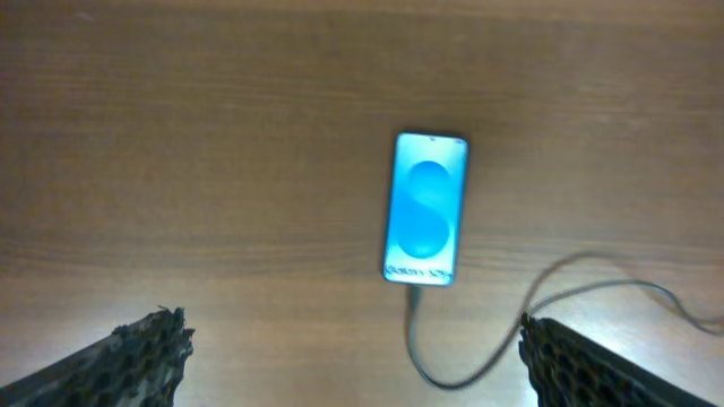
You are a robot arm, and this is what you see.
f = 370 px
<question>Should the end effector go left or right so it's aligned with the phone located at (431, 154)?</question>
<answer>Right</answer>
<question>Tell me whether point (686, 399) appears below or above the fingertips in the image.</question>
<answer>Below</answer>
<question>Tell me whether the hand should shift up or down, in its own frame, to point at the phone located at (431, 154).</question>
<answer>Down</answer>
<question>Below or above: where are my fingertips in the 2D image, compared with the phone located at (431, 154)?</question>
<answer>Below</answer>
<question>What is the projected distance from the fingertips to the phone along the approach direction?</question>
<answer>Approx. 29.5 cm</answer>
